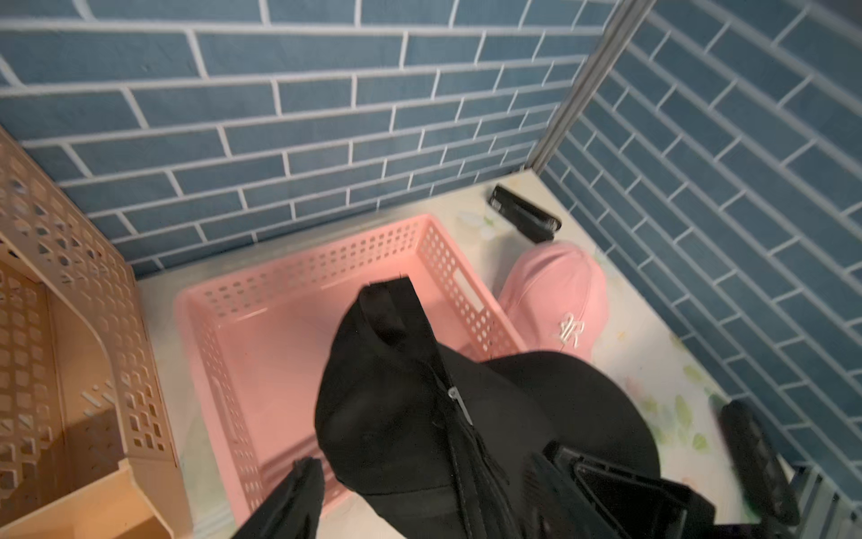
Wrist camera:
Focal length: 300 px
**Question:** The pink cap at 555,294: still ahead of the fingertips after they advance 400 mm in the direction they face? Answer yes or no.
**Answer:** No

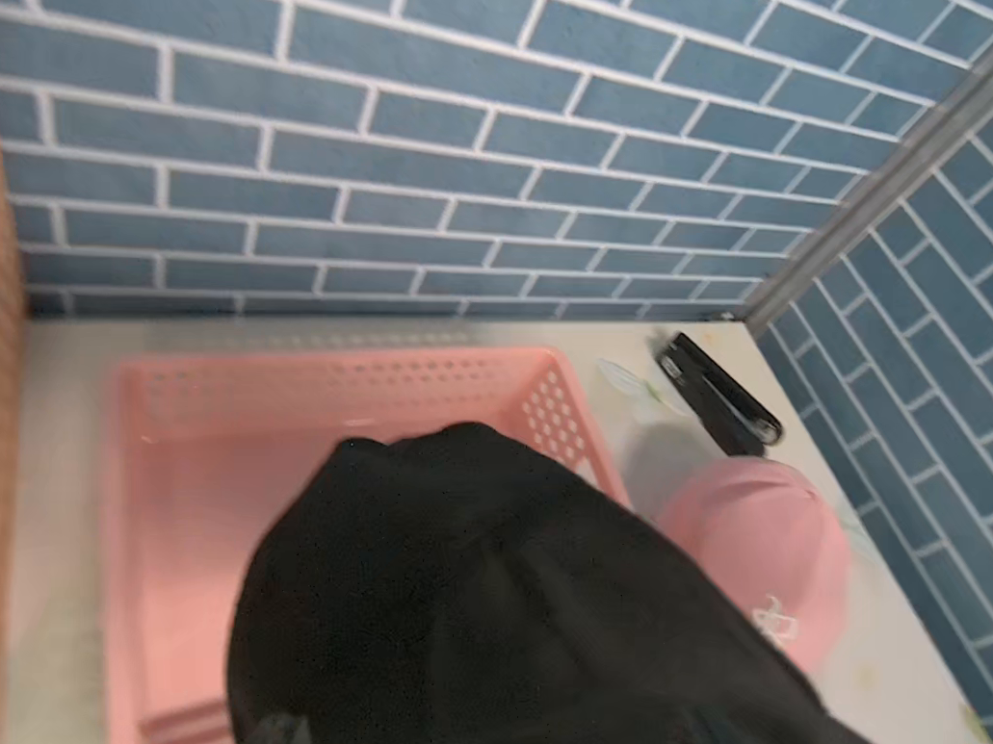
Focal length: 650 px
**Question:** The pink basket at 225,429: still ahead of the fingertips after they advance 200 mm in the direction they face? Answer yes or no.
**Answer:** Yes

